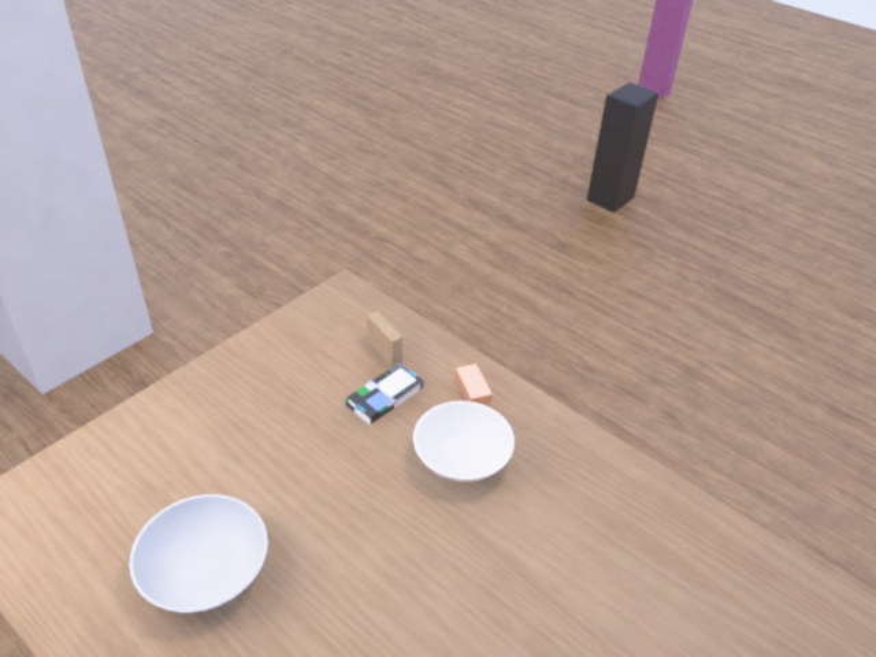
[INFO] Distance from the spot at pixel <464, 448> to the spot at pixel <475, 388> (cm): 9.0
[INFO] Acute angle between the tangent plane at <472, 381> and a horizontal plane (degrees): 1
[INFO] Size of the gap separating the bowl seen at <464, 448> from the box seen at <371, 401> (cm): 5.9
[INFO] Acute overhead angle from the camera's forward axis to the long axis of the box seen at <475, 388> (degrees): 21
